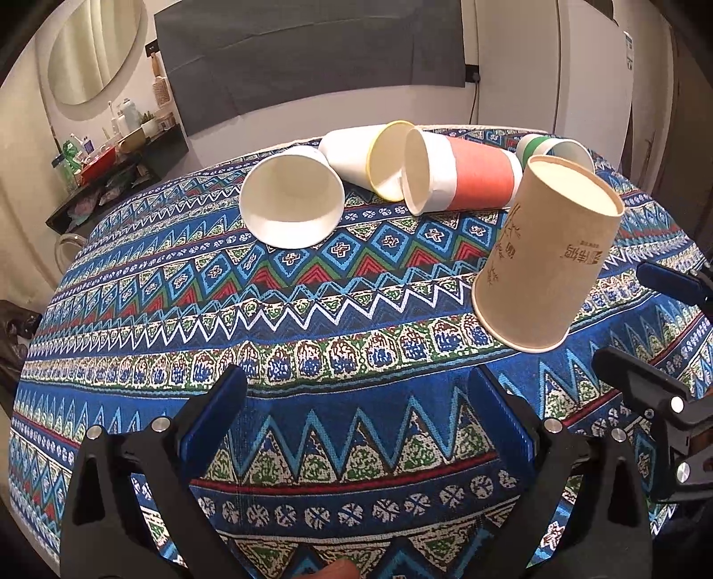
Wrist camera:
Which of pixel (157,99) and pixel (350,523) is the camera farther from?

Pixel (157,99) lies farther out.

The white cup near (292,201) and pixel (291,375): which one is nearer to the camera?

The nearer one is pixel (291,375).

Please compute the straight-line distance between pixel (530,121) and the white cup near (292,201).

Roughly 969 mm in a straight line.

